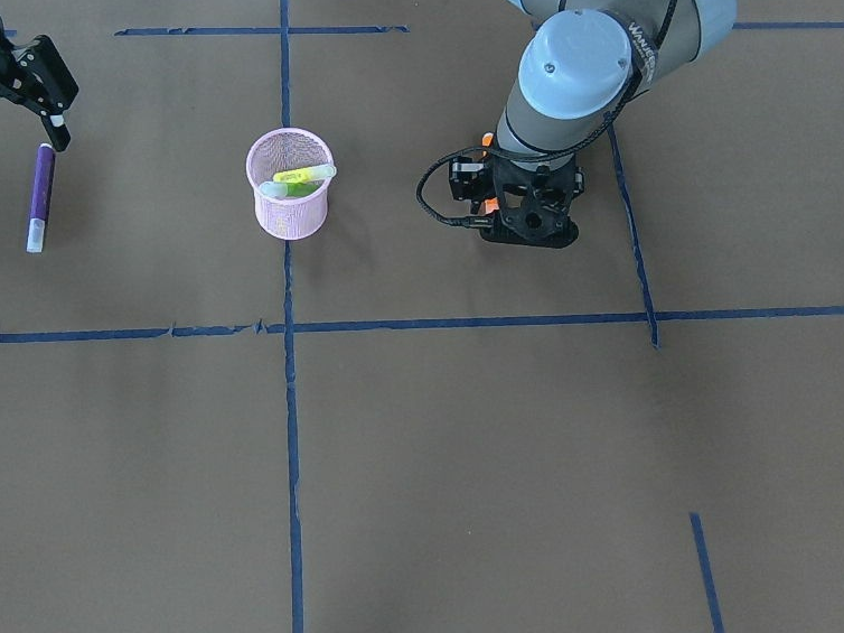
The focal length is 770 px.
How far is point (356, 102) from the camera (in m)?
0.959
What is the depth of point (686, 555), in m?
0.754
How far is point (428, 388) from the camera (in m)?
0.816
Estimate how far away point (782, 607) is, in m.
0.746
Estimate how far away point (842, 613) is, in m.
0.745
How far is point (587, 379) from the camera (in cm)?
82.3
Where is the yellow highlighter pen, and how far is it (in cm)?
(299, 176), 83.6 cm
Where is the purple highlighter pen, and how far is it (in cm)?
(43, 183), 88.1 cm
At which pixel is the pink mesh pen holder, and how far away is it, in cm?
(275, 151), 85.7 cm
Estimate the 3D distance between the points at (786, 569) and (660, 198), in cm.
40.9
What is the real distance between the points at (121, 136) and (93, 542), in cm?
45.2
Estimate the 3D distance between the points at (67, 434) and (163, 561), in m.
0.161
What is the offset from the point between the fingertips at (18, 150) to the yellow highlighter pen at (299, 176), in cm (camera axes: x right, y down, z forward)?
25.3, 1.5, 12.1
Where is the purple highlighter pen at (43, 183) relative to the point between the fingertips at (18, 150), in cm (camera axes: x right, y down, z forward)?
-4.2, 1.9, 16.6
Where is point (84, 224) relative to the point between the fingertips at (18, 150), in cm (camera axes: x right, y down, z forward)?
0.7, 6.6, 16.2
